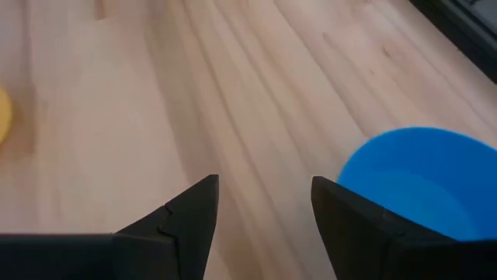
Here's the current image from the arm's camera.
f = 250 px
Determine if the end effector, advanced 4.1 cm along its pointing direction, would still be short of the light blue bowl at (419, 183). Return a boolean. -> True
Is the light blue bowl at (419, 183) to your left, gripper-wise? Return a boolean. -> False
